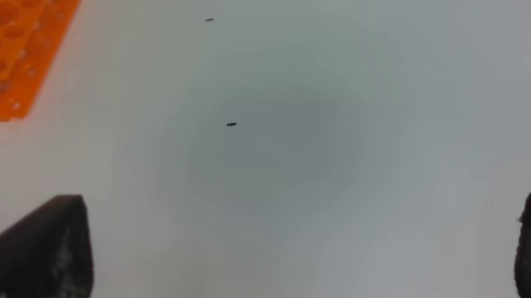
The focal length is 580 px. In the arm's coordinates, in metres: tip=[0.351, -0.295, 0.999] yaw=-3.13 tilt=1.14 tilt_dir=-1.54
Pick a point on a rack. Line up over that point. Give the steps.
Rack: pixel (11, 37)
Where the gripper would land: below the picture
Gap right in the picture ≈ -0.218 m
Gap up in the picture ≈ 0.288 m
Picture right, in the arm's axes = (cos(yaw), sin(yaw)) = (cos(-3.13), sin(-3.13)) = (-1.000, -0.012)
Picture up, in the arm's axes = (-sin(yaw), cos(yaw)) = (0.012, -1.000)
Move = gap right · picture right + gap up · picture up = -0.218 · (-1.000, -0.012) + 0.288 · (0.012, -1.000) = (0.221, -0.285) m
New position = tip + move = (0.351, -0.295) + (0.221, -0.285) = (0.572, -0.580) m
Length of the move = √(0.221² + (-0.285)²) = 0.361 m
Lined up before the move (within 0.02 m)? 0.361 ≥ 0.02, so no
